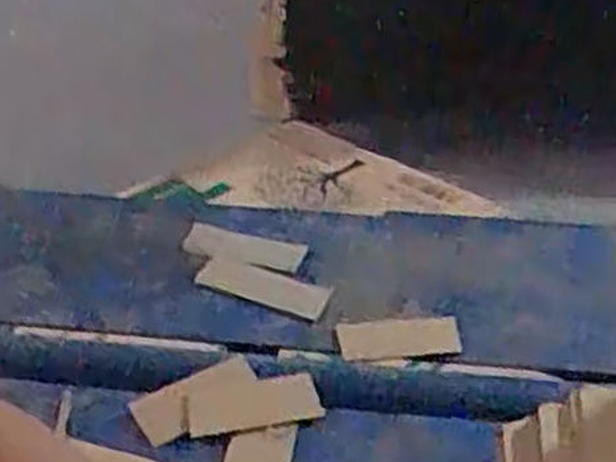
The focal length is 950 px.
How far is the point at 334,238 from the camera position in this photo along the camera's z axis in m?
0.705

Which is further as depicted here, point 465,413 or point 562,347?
point 562,347

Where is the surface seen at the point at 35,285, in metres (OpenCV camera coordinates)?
(-0.193, 0.038, 0.664)

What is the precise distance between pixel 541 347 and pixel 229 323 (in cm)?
21.8

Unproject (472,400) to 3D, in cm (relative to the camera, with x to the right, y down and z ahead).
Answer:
(9.6, 10.0, 56.7)

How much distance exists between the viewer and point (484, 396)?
0.565 m

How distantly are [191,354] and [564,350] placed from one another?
256 mm

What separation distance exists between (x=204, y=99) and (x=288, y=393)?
0.225 meters

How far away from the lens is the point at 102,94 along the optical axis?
2.468ft

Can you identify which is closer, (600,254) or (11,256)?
(600,254)

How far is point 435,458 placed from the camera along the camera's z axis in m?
0.534

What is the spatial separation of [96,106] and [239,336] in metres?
0.245

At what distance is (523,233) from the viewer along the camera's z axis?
0.600 metres

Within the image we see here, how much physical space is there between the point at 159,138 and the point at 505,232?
279mm

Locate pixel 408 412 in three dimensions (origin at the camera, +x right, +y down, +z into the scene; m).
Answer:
(0.060, 0.108, 0.572)

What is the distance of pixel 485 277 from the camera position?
65.2 cm

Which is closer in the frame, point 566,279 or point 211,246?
point 566,279

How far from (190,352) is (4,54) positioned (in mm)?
307

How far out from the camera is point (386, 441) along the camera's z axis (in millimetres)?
550

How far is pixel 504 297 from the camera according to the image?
2.150 feet

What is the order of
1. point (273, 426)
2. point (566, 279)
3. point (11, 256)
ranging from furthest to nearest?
point (11, 256) → point (566, 279) → point (273, 426)

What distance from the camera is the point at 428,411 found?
0.573 meters

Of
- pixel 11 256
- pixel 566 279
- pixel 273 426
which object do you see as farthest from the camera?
pixel 11 256
